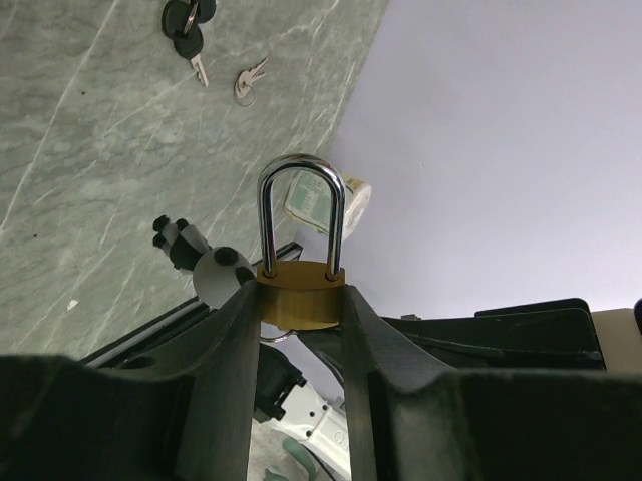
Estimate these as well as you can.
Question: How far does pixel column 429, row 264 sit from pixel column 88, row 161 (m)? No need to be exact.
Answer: about 0.54 metres

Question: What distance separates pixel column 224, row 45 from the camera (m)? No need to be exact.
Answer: about 0.31 metres

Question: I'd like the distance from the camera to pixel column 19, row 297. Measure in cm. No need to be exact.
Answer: about 26 centimetres

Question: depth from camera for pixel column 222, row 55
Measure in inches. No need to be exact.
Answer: about 12 inches

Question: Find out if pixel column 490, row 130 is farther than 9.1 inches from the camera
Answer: yes

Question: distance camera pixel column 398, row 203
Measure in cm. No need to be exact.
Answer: about 66 centimetres

